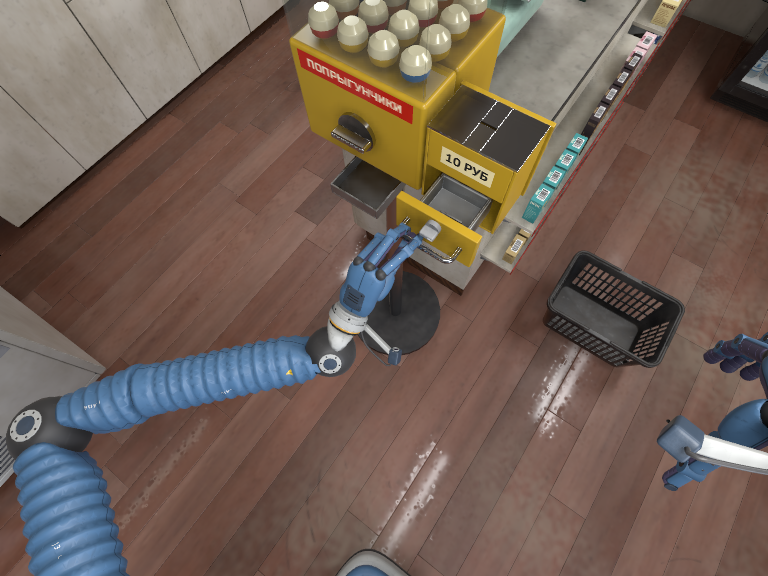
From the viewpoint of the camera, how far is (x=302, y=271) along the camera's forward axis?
193.6cm

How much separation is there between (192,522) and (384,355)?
3.023 feet

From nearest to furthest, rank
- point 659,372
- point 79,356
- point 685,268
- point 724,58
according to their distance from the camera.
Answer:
point 79,356 → point 659,372 → point 685,268 → point 724,58

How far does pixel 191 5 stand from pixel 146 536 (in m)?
2.342

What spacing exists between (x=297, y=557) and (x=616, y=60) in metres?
2.141

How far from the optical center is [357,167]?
935mm

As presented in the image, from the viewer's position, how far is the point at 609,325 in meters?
1.794

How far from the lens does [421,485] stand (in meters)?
1.574

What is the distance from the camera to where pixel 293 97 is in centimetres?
236.4

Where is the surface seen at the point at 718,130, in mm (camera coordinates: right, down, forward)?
(1711, -805, 2195)

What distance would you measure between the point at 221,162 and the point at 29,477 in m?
1.839

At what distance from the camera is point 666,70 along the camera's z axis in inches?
93.39

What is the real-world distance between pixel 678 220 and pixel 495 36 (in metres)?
1.768

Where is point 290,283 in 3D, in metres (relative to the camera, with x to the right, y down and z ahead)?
(-0.417, -0.020, 1.914)

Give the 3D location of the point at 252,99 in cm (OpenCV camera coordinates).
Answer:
(-72.5, -103.9, 236.6)

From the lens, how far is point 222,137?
2263 mm

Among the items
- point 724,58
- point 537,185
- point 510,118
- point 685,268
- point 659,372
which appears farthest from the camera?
point 724,58

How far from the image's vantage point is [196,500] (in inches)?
61.95

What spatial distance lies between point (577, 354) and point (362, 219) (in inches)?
41.58

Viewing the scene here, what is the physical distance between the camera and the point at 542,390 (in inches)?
66.88

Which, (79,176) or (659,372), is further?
(79,176)

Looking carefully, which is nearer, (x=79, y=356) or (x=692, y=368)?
(x=79, y=356)

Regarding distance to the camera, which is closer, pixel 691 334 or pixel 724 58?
pixel 691 334
